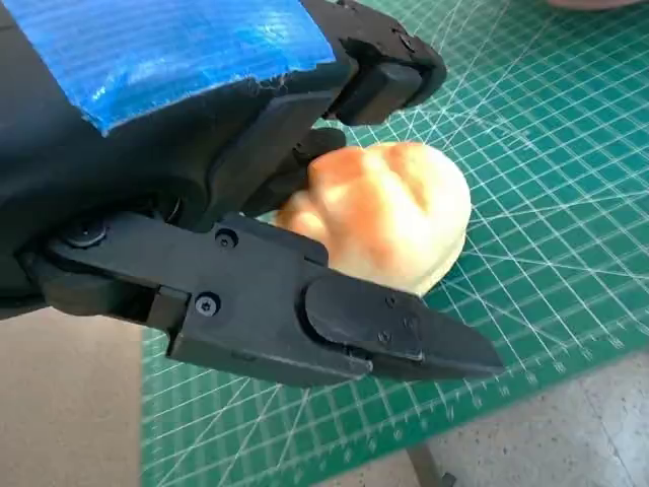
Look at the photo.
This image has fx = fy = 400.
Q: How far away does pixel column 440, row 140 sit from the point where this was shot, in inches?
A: 7.9
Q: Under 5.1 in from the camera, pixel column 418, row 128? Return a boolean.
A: False
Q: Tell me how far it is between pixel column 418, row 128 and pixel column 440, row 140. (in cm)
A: 1.7
